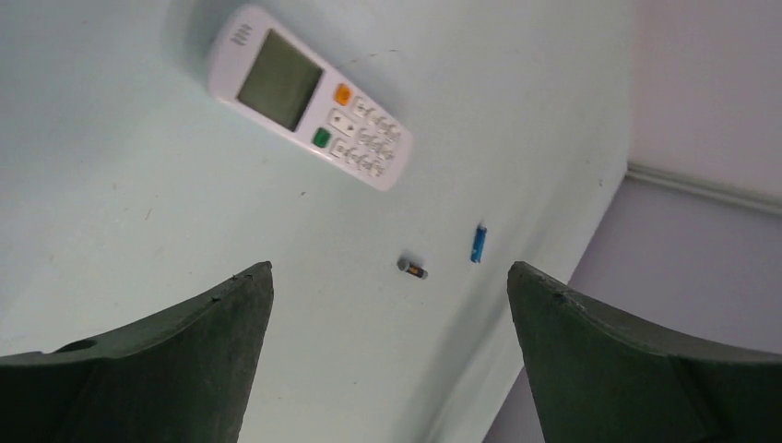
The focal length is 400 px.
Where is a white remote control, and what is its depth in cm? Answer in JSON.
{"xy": [272, 80], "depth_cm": 18.8}
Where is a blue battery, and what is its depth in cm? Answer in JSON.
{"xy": [479, 240], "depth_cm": 44.7}
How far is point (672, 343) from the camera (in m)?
0.075
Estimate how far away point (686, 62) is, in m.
0.632
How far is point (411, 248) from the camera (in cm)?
36.1
